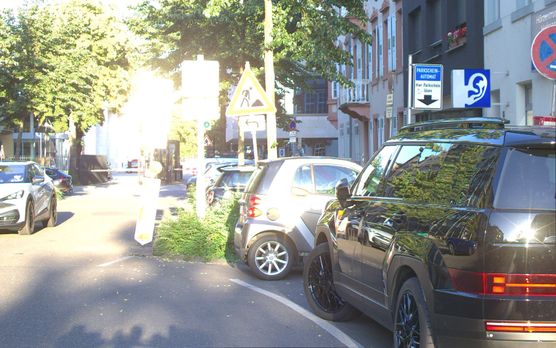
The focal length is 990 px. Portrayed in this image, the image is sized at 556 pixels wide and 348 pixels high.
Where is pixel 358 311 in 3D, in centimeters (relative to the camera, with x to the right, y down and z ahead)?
(73, 125, 885)

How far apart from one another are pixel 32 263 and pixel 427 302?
9905 mm

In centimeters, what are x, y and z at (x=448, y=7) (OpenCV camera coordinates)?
(475, -445, 2736)

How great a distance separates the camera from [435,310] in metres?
6.06

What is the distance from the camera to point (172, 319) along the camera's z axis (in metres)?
9.33

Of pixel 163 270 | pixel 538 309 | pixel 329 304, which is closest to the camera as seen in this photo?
pixel 538 309

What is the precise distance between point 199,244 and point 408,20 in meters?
19.7

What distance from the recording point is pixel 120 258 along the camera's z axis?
15.9 m

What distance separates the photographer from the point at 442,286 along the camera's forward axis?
586cm

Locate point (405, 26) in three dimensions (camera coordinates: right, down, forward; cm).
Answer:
(437, -481, 3349)

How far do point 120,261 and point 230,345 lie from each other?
296 inches

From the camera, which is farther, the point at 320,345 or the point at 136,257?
the point at 136,257

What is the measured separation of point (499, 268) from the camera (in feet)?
17.6

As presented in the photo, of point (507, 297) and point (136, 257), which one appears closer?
point (507, 297)

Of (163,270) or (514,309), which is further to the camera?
(163,270)

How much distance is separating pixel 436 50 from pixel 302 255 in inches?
667

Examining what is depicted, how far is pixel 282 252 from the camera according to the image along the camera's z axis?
40.5 ft

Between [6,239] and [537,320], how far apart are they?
16.5m

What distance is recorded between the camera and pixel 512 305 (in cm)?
536

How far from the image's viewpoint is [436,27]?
1104 inches

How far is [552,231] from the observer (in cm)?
534

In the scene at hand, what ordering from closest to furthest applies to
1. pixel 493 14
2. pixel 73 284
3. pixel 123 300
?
pixel 123 300 < pixel 73 284 < pixel 493 14

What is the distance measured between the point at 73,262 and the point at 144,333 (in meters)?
6.73
